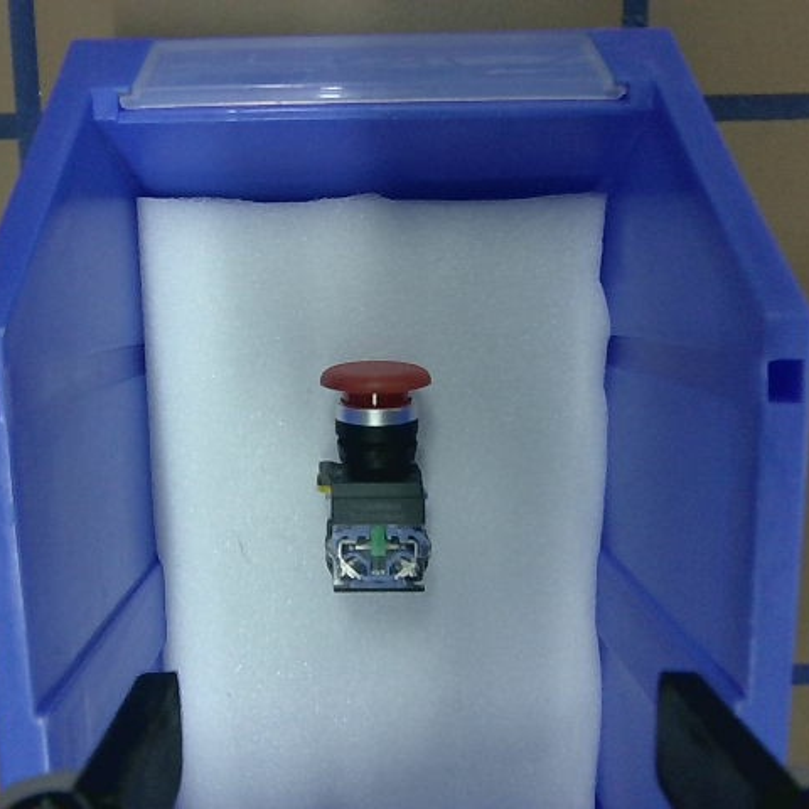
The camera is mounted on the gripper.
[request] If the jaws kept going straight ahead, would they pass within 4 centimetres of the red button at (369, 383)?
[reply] No
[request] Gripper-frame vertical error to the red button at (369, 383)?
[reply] Go 5.4 centimetres up.
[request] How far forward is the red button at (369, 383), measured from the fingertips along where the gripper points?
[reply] The red button at (369, 383): 10.6 centimetres.
